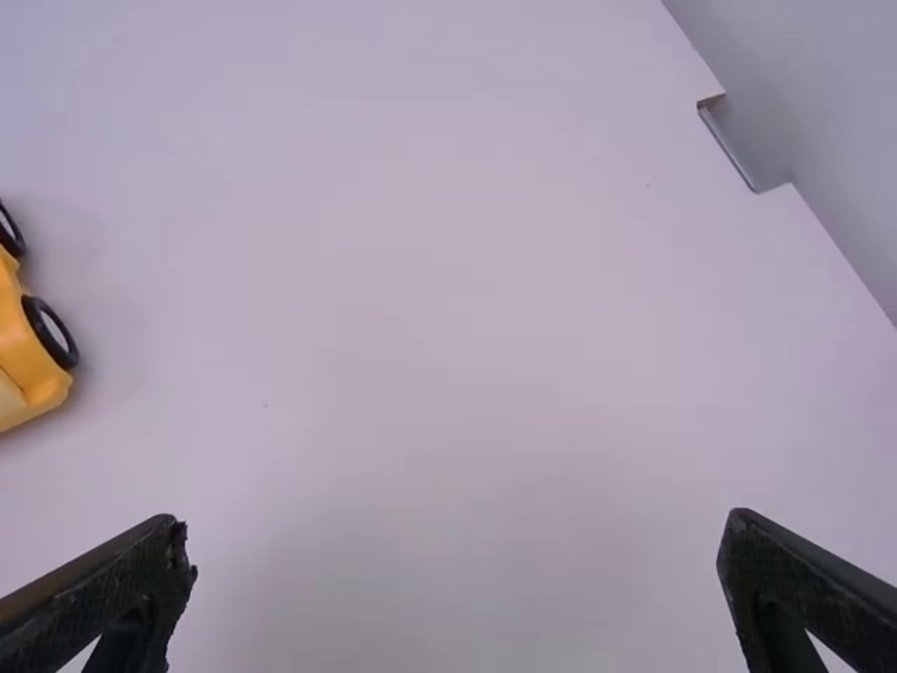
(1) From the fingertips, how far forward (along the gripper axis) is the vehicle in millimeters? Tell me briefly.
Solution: 80 millimeters.
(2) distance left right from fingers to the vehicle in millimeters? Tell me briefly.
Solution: About 129 millimeters to the left.
